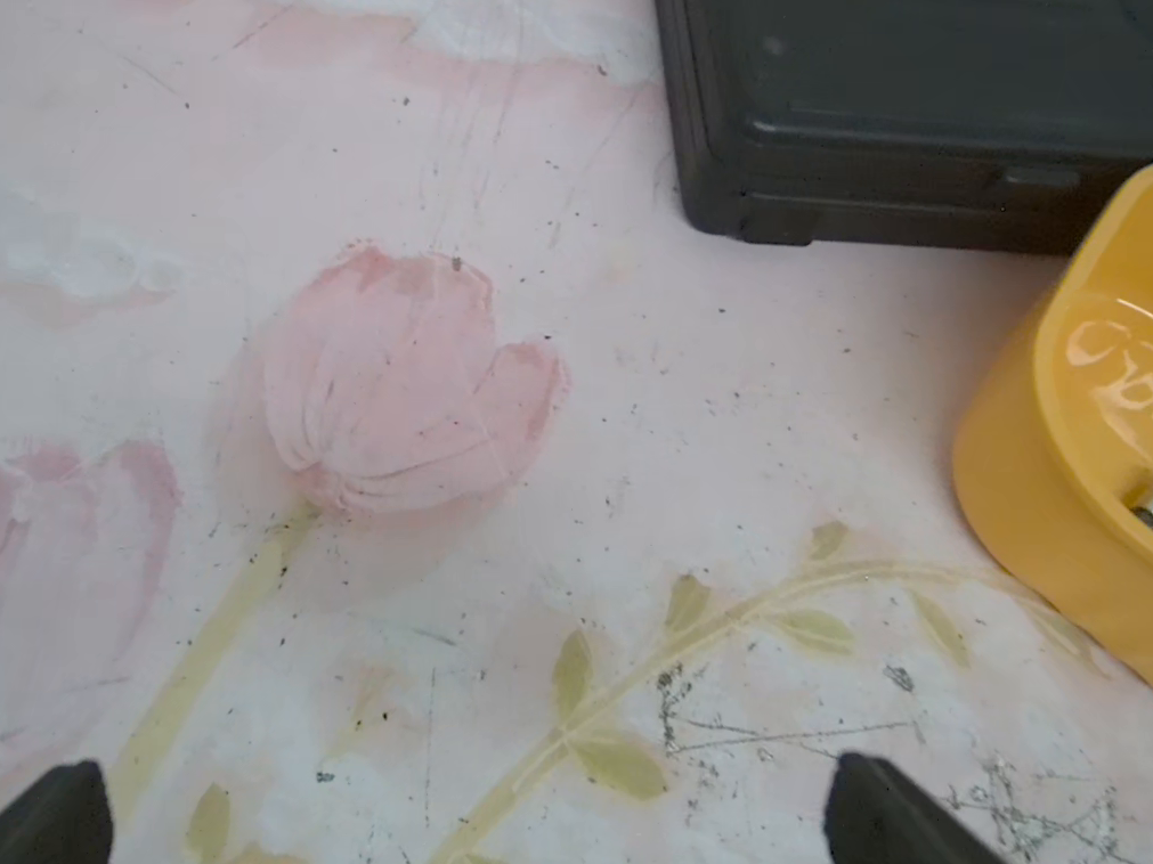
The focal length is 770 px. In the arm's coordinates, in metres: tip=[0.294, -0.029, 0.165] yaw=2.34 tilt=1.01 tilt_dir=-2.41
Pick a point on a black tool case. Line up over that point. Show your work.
Black tool case: pixel (941, 55)
Spot straight below the gripper: (437, 842)
Error right in the image ≈ 0.182 m
Error up in the image ≈ 0.237 m
Image right, in the arm's axes = (cos(yaw), sin(yaw)) = (cos(2.34), sin(2.34)) = (-0.696, 0.718)
Image up, in the arm's axes = (-sin(yaw), cos(yaw)) = (-0.718, -0.696)
Move = error right × image right + error up × image up = 0.182 × (-0.696, 0.718) + 0.237 × (-0.718, -0.696) = (-0.297, -0.034) m
Target = tip + move = (0.294, -0.029) + (-0.297, -0.034) = (-0.003, -0.063) m
Length of the move = √((-0.297)² + (-0.034)²) = 0.299 m
Already lined up (within 0.02 m)? 0.299 ≥ 0.02, so no
